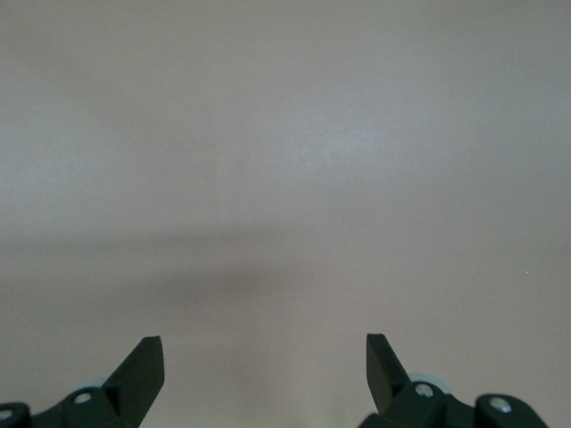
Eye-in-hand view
The distance from the camera to the spot at pixel column 465, row 125 comes out to 61.2cm.
The distance between the lens and the spot at pixel column 178, row 304 is 66.0cm.
The spot at pixel column 133, row 240 appears at a camera distance of 64.5cm.
The distance of the spot at pixel column 133, row 240 from the spot at pixel column 159, row 409 is about 34.8cm.
Measured from the camera, the spot at pixel column 109, row 265 is 65.2cm away.
In camera coordinates, the spot at pixel column 159, row 409 has a depth of 68.7cm.
